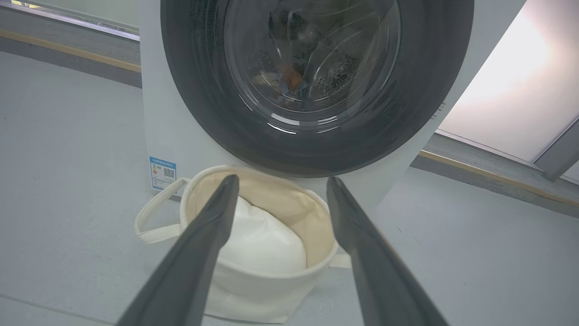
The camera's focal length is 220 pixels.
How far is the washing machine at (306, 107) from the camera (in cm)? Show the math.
Real size ~ 62.3 cm
Edges: (144, 107), (452, 107)
Apparent size = 452 - 144 = 308 px
Depth = focal length * real size / apparent size = 220 * 62.3 / 308 = 44.5 cm
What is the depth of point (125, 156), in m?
0.754
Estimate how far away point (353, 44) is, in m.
0.405
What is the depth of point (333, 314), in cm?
52.0
